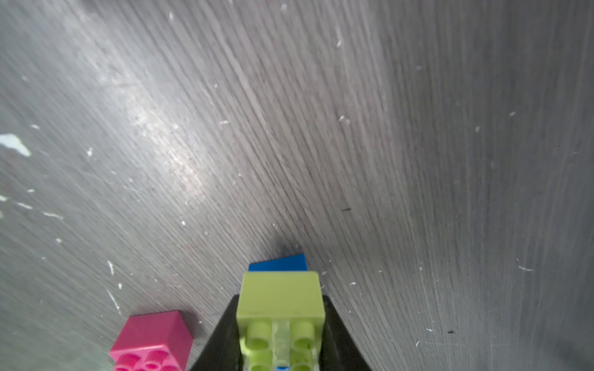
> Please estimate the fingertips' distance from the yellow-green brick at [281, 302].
About 2.2 centimeters.
